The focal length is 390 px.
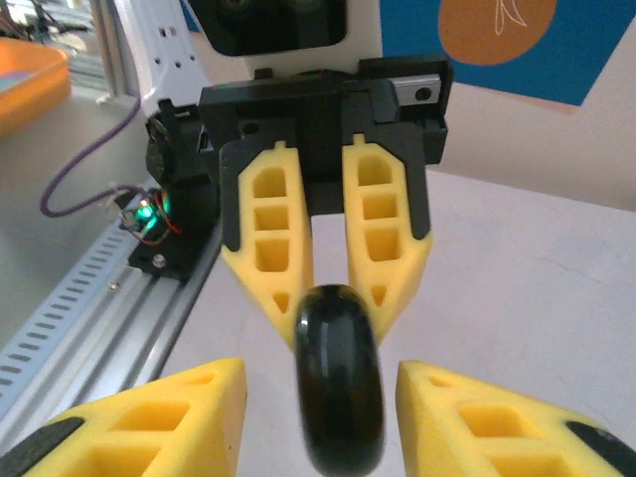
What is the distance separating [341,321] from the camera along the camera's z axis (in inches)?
3.63

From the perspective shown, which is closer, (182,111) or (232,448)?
(232,448)

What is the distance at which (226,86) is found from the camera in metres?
0.142

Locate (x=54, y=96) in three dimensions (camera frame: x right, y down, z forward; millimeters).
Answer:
(-420, -227, 620)

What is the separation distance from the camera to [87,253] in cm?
41.9

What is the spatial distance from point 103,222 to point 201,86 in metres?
0.208

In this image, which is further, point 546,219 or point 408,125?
point 546,219

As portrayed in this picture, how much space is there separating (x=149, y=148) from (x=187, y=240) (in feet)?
0.350

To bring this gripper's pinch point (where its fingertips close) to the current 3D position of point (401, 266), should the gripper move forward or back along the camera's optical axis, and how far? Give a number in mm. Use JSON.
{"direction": "forward", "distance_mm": 19}

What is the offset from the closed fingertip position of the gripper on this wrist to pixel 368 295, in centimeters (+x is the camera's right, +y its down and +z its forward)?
(1.4, -1.7, 1.8)

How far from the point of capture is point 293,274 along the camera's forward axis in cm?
11.5

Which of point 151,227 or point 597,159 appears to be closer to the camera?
point 151,227

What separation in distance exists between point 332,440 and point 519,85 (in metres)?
0.688

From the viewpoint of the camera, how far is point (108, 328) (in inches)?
14.06

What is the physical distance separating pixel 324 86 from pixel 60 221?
438 mm

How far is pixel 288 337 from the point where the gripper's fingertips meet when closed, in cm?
2.0

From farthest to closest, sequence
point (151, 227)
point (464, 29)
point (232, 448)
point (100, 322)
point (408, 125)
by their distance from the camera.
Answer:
point (464, 29) → point (151, 227) → point (100, 322) → point (408, 125) → point (232, 448)

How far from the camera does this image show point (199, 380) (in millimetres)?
79

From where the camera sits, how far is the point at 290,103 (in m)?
0.136

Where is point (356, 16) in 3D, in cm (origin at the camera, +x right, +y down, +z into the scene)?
(1.3, -7.4, 12.9)

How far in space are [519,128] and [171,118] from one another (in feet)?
1.895

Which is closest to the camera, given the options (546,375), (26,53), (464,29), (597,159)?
(546,375)

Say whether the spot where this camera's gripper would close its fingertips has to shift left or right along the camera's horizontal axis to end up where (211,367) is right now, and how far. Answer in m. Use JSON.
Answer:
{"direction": "left", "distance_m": 0.024}

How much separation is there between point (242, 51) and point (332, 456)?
0.366ft

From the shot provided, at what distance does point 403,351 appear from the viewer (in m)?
0.383

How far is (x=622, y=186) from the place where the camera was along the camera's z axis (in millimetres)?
709

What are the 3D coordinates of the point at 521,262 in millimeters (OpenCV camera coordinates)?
(269, 32, 510)
